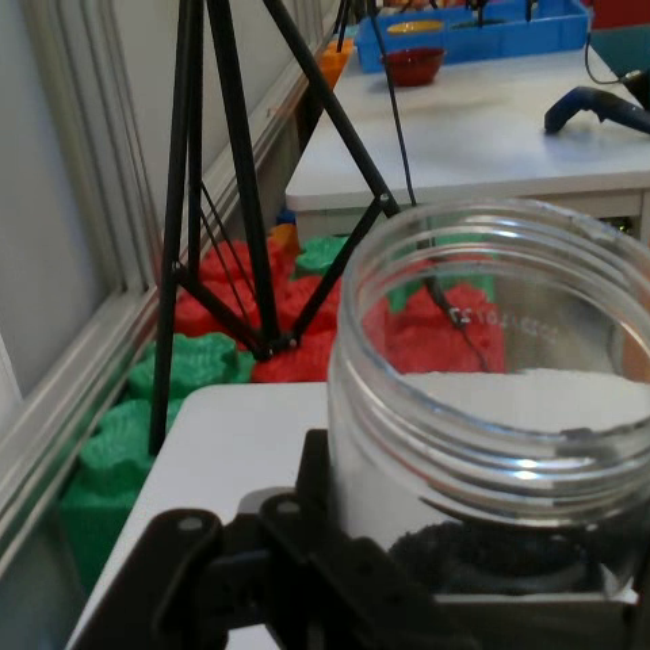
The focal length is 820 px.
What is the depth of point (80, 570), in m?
0.915
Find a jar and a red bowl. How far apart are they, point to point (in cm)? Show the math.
Jar: at (534, 461), depth ≈ 12.6 cm
Red bowl: at (413, 67), depth ≈ 195.0 cm
Difference in the image plane ≈ 67.8 cm
Depth difference = 195.0 - 12.6 = 182.4 cm
Total distance = √(difference in the image plane² + depth difference²) = √(67.8² + 182.4²) = 194.6 cm
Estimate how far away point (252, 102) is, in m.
2.149
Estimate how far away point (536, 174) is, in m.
1.270
